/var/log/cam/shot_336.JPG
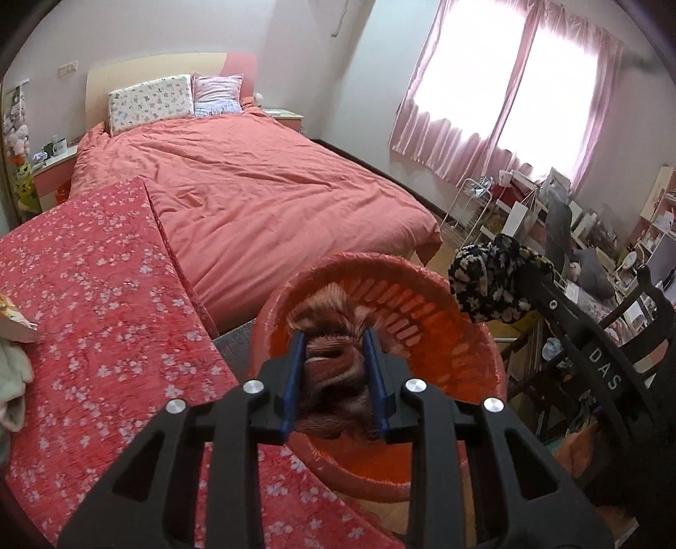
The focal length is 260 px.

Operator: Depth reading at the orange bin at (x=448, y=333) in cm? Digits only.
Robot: 30.8
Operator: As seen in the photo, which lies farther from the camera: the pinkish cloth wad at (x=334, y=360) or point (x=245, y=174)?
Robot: point (x=245, y=174)
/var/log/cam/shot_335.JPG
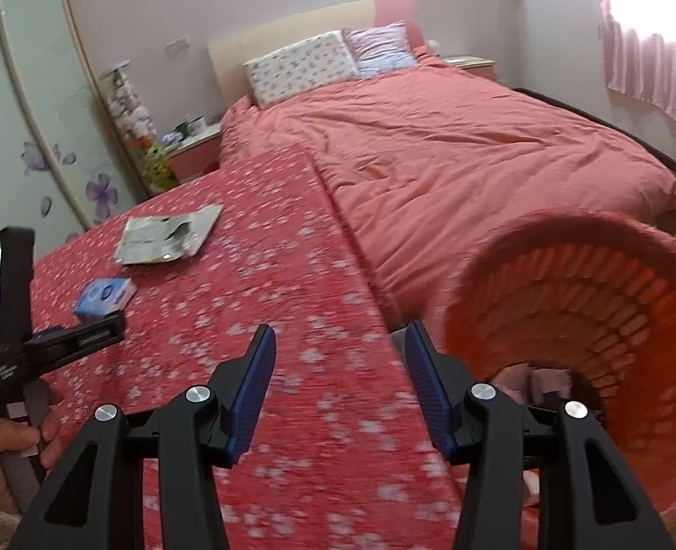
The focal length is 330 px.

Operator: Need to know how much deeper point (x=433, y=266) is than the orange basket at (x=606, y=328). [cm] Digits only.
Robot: 30.4
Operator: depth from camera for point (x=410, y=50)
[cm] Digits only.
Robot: 175.4
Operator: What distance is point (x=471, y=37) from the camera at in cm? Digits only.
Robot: 190.1
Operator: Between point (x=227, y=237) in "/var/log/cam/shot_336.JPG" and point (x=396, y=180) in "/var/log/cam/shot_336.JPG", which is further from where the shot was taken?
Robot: point (x=396, y=180) in "/var/log/cam/shot_336.JPG"
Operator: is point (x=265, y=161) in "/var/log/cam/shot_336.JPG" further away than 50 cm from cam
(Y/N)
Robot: Y.
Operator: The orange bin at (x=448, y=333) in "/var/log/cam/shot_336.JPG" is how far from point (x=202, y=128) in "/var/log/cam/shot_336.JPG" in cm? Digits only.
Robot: 167.9
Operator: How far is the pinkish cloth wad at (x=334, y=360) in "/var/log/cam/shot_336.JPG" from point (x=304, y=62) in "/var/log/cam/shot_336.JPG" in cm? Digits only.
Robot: 281.8
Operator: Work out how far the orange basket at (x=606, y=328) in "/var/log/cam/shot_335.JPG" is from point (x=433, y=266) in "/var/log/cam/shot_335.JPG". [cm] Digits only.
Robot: 33.3
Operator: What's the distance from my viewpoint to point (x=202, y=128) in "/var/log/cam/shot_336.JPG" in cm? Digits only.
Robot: 125.6
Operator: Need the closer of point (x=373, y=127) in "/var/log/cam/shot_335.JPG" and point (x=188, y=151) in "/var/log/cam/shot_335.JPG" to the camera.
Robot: point (x=373, y=127) in "/var/log/cam/shot_335.JPG"
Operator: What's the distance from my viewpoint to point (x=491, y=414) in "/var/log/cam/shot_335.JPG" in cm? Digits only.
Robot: 6.7
